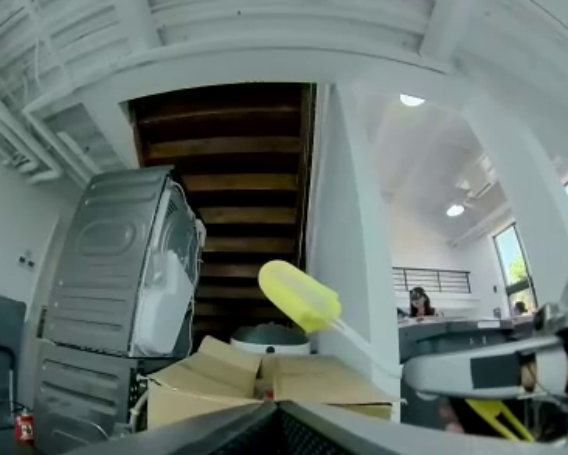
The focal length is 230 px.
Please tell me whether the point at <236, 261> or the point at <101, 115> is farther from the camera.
point at <236, 261>

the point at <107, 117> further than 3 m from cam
No.

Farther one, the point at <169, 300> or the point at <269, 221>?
point at <269, 221>

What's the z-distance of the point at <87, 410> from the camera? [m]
0.50

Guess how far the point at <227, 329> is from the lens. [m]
2.42

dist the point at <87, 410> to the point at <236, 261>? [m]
1.74

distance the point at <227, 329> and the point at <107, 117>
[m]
2.31

